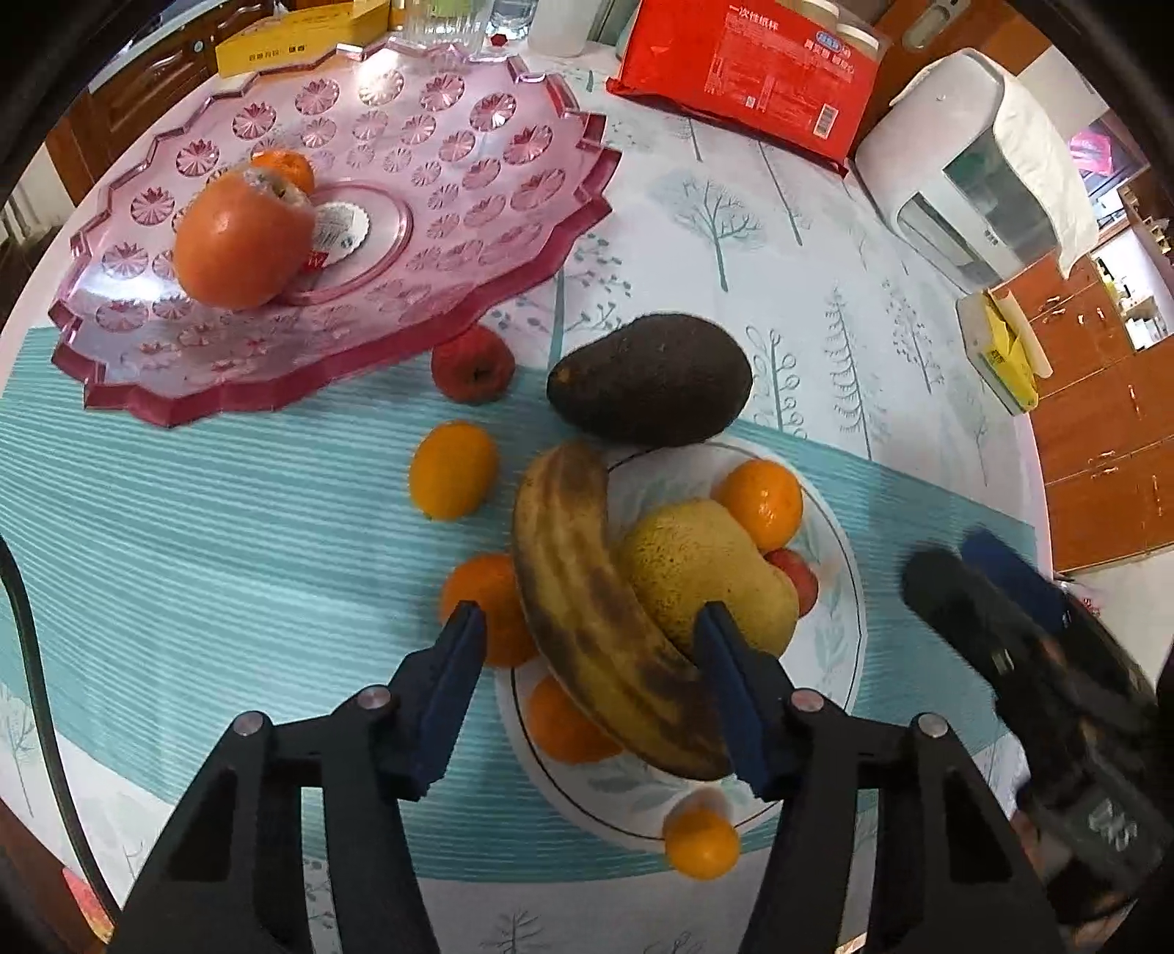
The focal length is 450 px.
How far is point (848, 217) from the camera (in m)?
0.346
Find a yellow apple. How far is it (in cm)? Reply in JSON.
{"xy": [704, 565], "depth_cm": 13.3}
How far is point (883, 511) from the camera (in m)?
0.246
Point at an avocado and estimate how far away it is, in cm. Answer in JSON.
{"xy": [650, 378], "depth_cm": 16.1}
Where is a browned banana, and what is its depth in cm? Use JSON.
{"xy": [587, 601], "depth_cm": 11.3}
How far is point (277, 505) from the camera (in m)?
0.153
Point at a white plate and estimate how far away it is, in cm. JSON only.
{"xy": [843, 660], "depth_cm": 21.1}
